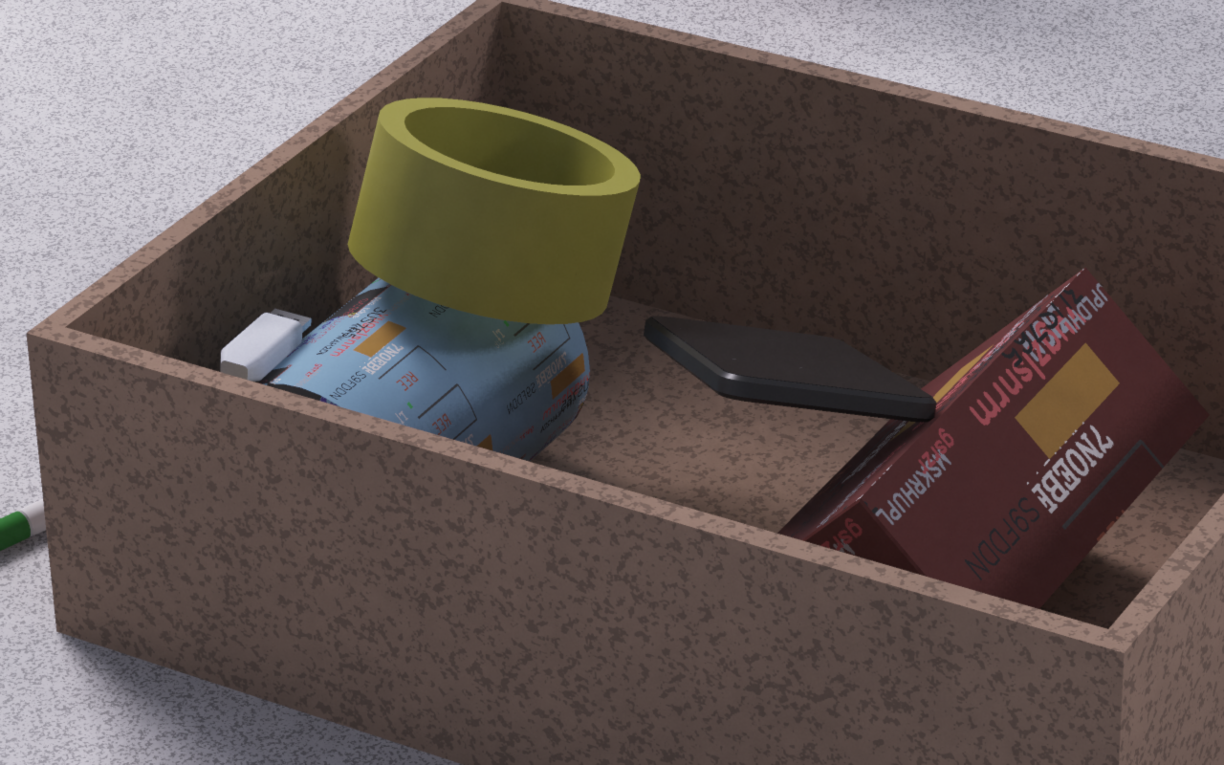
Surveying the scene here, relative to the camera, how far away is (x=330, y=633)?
1.47 metres

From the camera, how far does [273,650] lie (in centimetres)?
148.5

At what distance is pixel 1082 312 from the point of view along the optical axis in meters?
1.50

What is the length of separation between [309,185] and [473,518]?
22.7cm

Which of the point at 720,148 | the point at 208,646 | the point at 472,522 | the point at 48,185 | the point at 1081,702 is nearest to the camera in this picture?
the point at 1081,702

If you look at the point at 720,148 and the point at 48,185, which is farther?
the point at 48,185

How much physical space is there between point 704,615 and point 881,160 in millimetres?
303

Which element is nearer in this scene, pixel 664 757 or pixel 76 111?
pixel 664 757

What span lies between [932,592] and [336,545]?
22.1 centimetres

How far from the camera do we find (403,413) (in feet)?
4.95

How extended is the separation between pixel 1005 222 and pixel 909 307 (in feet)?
0.20

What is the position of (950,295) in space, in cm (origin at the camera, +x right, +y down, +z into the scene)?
(12.6, -3.2, 164.1)

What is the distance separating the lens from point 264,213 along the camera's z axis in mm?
1572

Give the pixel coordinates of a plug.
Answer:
(263, 344)

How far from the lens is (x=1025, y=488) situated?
1436mm

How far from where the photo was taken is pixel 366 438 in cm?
141.7

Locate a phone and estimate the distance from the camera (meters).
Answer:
[788,369], 1.454 meters

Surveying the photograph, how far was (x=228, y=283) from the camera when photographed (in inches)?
61.51

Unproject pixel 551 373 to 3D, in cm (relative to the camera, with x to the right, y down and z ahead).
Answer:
(-2.2, -0.3, 157.1)
